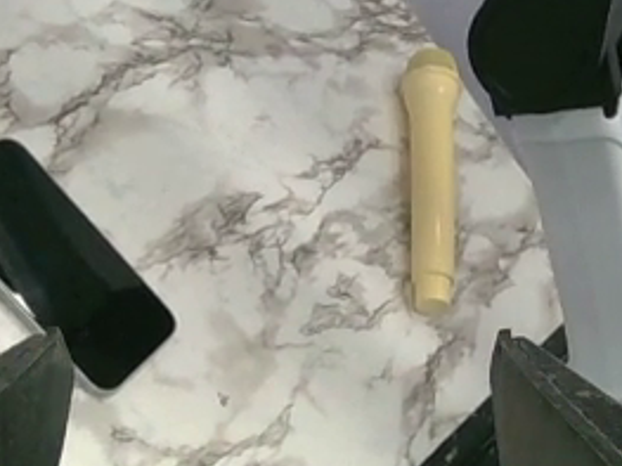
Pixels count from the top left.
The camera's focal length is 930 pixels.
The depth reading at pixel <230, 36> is 0.69 meters.
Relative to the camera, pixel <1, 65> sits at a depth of 0.55 meters.
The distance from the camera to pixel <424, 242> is 0.68 meters.
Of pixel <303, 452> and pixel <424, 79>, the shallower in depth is pixel <303, 452>.
